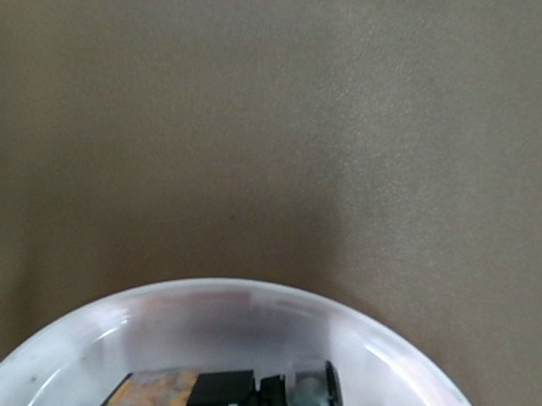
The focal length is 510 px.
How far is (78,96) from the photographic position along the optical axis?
167mm

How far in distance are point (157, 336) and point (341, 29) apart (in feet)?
0.37

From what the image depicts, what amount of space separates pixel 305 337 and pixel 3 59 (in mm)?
130

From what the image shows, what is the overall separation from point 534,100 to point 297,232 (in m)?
0.09

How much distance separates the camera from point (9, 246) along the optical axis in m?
0.17

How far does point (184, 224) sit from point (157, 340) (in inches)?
1.48

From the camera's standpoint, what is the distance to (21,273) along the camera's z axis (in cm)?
16.9

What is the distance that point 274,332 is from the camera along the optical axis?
0.16 metres

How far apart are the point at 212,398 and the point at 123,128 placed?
0.292 ft

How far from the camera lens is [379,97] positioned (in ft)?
0.54

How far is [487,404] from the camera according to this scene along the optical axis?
6.49 inches

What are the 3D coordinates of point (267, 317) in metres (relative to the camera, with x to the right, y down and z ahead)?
(-0.001, 0.036, 0.158)

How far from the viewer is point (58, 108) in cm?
16.8

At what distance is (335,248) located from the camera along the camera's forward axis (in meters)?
0.17

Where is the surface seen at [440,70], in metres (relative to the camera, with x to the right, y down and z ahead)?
(0.053, -0.041, 0.164)

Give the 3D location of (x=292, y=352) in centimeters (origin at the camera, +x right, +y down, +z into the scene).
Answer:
(0.7, 4.7, 15.8)

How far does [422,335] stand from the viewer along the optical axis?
0.17m
